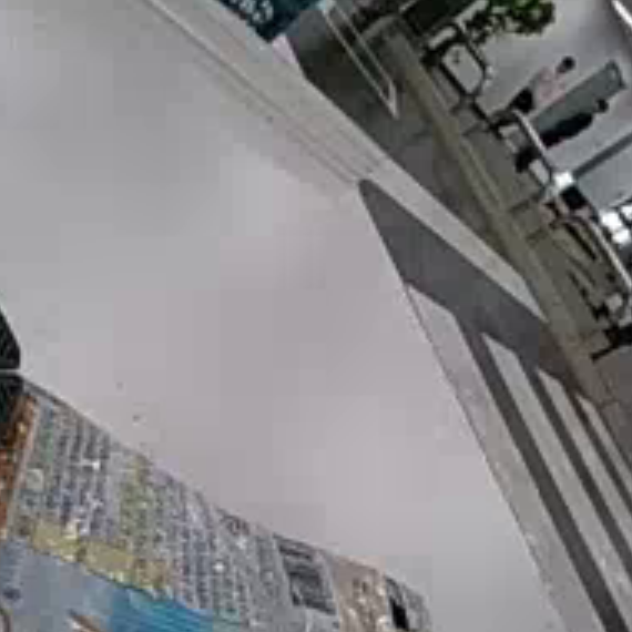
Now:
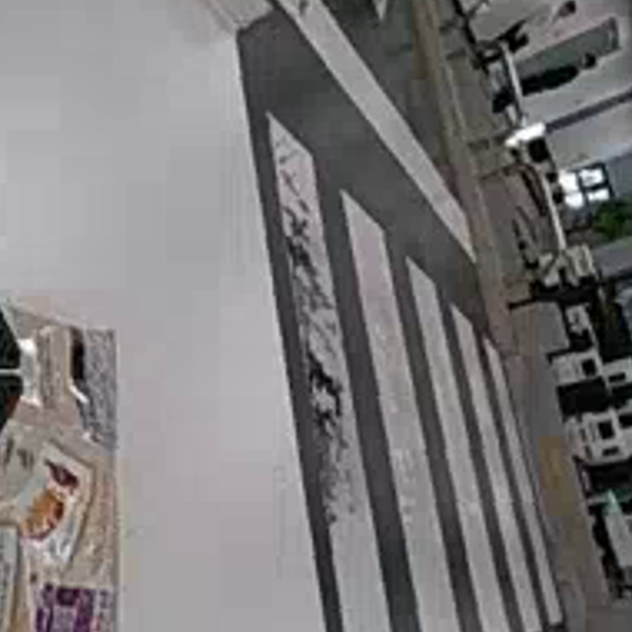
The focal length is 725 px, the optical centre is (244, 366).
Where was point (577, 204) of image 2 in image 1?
[626, 240]
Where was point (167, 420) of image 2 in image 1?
[446, 609]
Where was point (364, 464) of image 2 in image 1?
hidden
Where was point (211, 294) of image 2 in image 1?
[426, 454]
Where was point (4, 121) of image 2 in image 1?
[234, 342]
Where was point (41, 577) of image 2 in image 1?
out of view
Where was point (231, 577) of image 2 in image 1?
out of view
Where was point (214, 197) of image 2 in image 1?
[394, 352]
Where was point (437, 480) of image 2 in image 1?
[575, 556]
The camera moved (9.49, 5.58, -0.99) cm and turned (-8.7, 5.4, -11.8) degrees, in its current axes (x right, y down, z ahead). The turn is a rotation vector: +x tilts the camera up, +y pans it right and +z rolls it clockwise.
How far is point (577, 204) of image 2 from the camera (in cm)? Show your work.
In image 1: (626, 240)
Lens distortion: small
Corrected for the turn = (626, 240) rotated by (8.7, -5.4, 11.8) degrees = (581, 206)
Disparity in x = 581 - 577 = 4 px, too small to triangulate
Depth ≈ 1318.0 cm
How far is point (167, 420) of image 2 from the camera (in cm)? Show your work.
In image 1: (446, 609)
Lens distortion: small
Corrected for the turn = (446, 609) rotated by (8.7, -5.4, 11.8) degrees = (328, 516)
Disparity in x = 328 - 167 = 161 px
Pixels from centre = 328 - 244 = 84 px
Depth = (focal length * move right - pixels from centre * move ahead) / disparity = (725 * 9.49 - 84 * (-0.99)) / 161 = (6880.25 - (-83.16)) / 161 = 6963.41 / 161 = 43.3 cm
